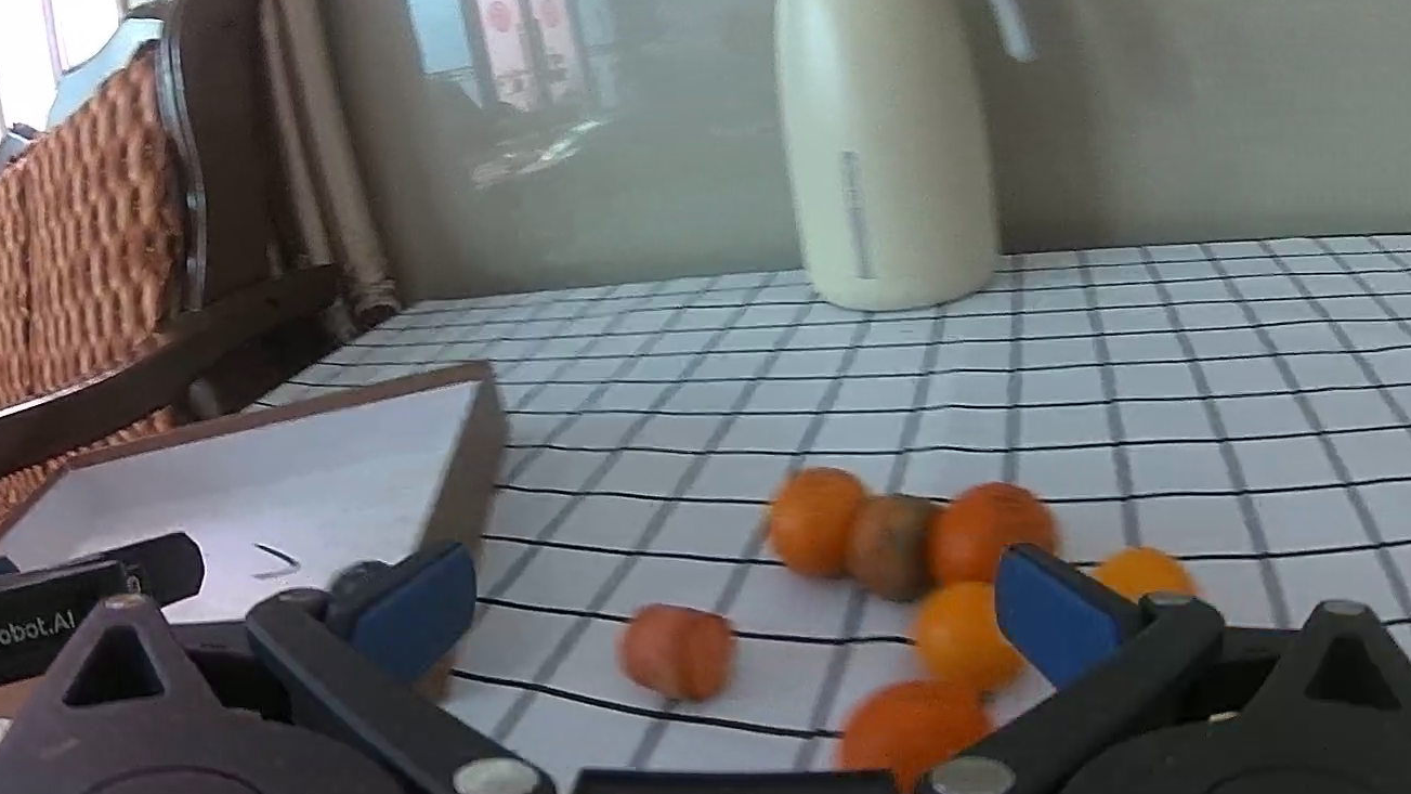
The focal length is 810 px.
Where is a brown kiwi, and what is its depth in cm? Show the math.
Pixel: (891, 545)
Endpoints: (884, 598), (899, 495)
Size in pixels = √((899 − 884)² + (598 − 495)²) = 104 px
True size ≈ 3.4 cm
Depth = focal length × true size ÷ size in pixels = 810 × 3.4 ÷ 104 = 26.5 cm
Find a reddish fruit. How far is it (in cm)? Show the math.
Pixel: (677, 651)
Endpoints: (617, 643), (733, 663)
Size in pixels = √((733 − 617)² + (663 − 643)²) = 118 px
True size ≈ 3.6 cm
Depth = focal length × true size ÷ size in pixels = 810 × 3.6 ÷ 118 = 24.7 cm
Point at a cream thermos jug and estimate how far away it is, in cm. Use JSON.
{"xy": [888, 100], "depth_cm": 45.8}
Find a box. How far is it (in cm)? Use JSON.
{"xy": [323, 469], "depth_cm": 42.5}
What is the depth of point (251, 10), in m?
0.67
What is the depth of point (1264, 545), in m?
0.23
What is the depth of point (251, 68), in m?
0.68
